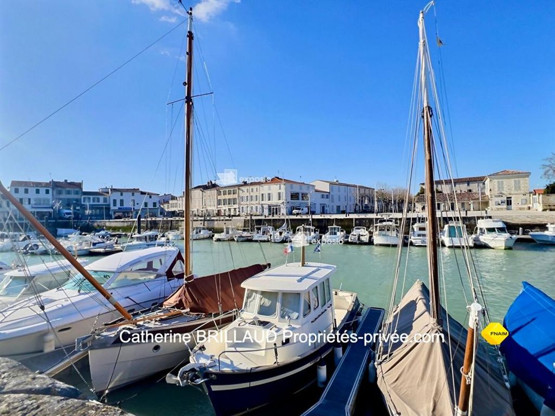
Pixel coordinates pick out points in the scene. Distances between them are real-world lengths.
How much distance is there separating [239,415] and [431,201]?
614 centimetres

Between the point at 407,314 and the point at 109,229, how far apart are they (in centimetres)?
7727

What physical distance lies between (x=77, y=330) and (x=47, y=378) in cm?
788

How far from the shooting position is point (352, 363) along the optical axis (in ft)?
24.6

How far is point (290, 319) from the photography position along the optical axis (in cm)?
724

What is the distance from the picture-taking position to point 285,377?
6617mm

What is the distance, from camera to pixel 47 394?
8.27 feet

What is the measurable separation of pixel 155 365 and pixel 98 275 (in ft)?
16.7

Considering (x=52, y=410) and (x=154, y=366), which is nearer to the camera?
(x=52, y=410)

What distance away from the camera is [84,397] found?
2650mm

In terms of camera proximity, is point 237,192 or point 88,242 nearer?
point 88,242

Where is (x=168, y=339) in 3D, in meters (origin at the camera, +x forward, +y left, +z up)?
(8.08, 2.94, -3.57)

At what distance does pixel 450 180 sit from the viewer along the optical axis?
25.3ft

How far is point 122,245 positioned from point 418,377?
42.7 m

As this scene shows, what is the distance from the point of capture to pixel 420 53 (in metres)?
6.92

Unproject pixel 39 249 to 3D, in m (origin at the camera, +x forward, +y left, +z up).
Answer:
(39.31, 31.27, -5.45)

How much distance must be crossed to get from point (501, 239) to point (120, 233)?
64831 mm

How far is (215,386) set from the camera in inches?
235

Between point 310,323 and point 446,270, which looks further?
point 446,270

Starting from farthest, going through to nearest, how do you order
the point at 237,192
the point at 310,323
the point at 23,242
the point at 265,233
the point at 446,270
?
1. the point at 237,192
2. the point at 265,233
3. the point at 23,242
4. the point at 446,270
5. the point at 310,323

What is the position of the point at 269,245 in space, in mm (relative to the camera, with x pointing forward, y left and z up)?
(45438, 1277, -5645)

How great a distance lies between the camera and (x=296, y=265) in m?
9.84

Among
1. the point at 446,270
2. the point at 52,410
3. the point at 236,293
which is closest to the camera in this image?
the point at 52,410
